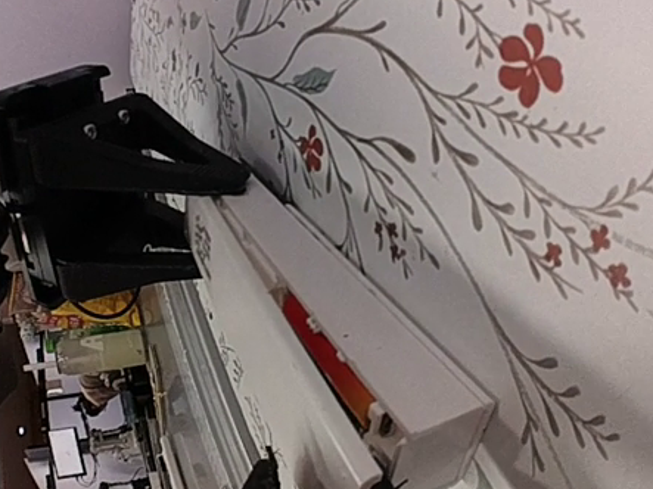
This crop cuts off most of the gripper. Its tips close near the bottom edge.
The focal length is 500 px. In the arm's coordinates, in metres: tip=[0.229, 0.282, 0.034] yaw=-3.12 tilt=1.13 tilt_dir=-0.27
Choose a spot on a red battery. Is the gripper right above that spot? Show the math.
Red battery: pixel (327, 352)
Going straight down, the gripper lands at: (443, 429)
Offset right in the image ≈ -0.012 m
Offset up in the image ≈ 0.021 m
Image right, in the arm's axes = (cos(yaw), sin(yaw)) = (cos(-3.12), sin(-3.12)) = (-1.000, -0.022)
Image up, in the arm's axes = (-sin(yaw), cos(yaw)) = (0.022, -1.000)
Move = offset right × image right + offset up × image up = -0.012 × (-1.000, -0.022) + 0.021 × (0.022, -1.000) = (0.012, -0.021) m
New position = tip + move = (0.229, 0.282) + (0.012, -0.021) = (0.241, 0.261) m
Length of the move = √(0.012² + (-0.021)²) = 0.024 m
Lined up (within 0.02 m)? 0.024 ≥ 0.02, so no
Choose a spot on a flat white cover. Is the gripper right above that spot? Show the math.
Flat white cover: pixel (279, 385)
Going straight down, the gripper lands at: (443, 429)
Offset right in the image ≈ -0.018 m
Offset up in the image ≈ 0.013 m
Image right, in the arm's axes = (cos(yaw), sin(yaw)) = (cos(-3.12), sin(-3.12)) = (-1.000, -0.022)
Image up, in the arm's axes = (-sin(yaw), cos(yaw)) = (0.022, -1.000)
Move = offset right × image right + offset up × image up = -0.018 × (-1.000, -0.022) + 0.013 × (0.022, -1.000) = (0.018, -0.013) m
New position = tip + move = (0.229, 0.282) + (0.018, -0.013) = (0.247, 0.269) m
Length of the move = √(0.018² + (-0.013)²) = 0.022 m
Lined up (within 0.02 m)? 0.022 ≥ 0.02, so no
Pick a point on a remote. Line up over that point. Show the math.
Remote: pixel (353, 311)
Going straight down, the gripper lands at: (443, 429)
Offset right in the image ≈ -0.019 m
Offset up in the image ≈ 0.026 m
Image right, in the arm's axes = (cos(yaw), sin(yaw)) = (cos(-3.12), sin(-3.12)) = (-1.000, -0.022)
Image up, in the arm's axes = (-sin(yaw), cos(yaw)) = (0.022, -1.000)
Move = offset right × image right + offset up × image up = -0.019 × (-1.000, -0.022) + 0.026 × (0.022, -1.000) = (0.020, -0.026) m
New position = tip + move = (0.229, 0.282) + (0.020, -0.026) = (0.249, 0.256) m
Length of the move = √(0.020² + (-0.026)²) = 0.033 m
Lined up before moving (within 0.02 m)? 0.033 ≥ 0.02, so no
